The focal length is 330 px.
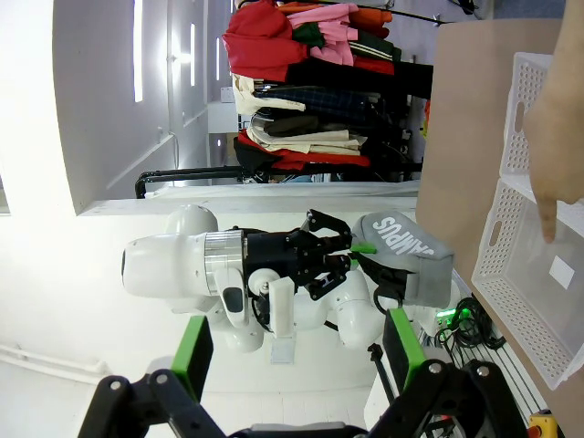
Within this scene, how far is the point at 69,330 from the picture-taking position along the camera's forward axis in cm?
236.3

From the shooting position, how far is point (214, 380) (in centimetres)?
254.7

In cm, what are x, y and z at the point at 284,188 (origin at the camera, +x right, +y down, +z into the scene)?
(-6.3, -23.7, 216.8)

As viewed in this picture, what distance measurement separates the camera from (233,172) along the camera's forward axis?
2.068 meters

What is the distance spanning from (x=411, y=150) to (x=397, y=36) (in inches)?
44.31

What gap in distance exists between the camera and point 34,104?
4.792ft

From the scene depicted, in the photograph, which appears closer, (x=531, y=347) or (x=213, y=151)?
(x=531, y=347)

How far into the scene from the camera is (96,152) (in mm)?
2085

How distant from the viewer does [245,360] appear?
7.885ft

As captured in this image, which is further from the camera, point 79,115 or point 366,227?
point 79,115

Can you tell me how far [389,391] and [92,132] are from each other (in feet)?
7.868

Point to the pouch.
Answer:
[401,247]

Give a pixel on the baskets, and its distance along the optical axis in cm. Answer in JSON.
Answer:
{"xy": [534, 302], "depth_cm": 46.7}

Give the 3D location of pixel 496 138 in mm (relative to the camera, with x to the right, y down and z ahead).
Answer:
(409, -174, 566)

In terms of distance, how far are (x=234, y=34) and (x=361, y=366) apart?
2.502 meters

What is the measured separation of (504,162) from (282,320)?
0.428m

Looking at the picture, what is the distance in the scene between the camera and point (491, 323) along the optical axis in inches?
30.09

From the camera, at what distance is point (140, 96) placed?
111.45 inches

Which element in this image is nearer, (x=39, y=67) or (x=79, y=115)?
(x=39, y=67)
